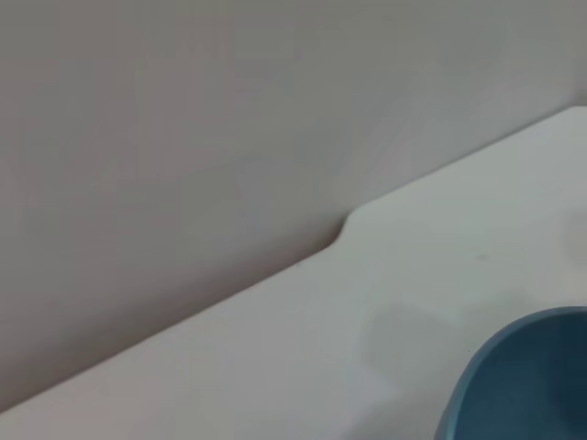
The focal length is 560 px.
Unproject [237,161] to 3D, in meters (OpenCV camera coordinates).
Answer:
(-0.031, -0.038, 0.348)

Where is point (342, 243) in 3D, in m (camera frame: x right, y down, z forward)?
(0.043, 0.016, 0.431)

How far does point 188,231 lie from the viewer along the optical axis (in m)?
0.352

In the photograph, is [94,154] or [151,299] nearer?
[94,154]

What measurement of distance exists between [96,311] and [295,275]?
0.446 feet

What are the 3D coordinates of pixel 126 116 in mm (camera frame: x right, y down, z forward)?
(-81, -53, 281)

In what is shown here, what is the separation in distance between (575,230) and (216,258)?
29.5 centimetres

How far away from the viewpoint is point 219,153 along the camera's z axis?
0.334m

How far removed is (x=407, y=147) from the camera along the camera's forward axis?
47.0 cm

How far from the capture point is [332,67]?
0.359 metres

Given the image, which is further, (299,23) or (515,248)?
(515,248)

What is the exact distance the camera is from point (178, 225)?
13.52 inches

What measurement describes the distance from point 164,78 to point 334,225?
8.50 inches

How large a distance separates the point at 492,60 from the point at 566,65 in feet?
0.503

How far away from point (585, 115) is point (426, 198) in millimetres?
281

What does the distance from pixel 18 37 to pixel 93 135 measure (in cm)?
5.7

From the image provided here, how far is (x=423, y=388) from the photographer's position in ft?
1.078

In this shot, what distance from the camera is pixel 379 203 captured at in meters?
0.475

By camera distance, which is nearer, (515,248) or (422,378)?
(422,378)

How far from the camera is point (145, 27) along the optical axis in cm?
26.2

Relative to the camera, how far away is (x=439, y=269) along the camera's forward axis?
41.4 cm

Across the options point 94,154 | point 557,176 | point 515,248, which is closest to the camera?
point 94,154

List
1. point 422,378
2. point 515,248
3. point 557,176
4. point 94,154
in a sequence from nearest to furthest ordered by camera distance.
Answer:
point 94,154, point 422,378, point 515,248, point 557,176
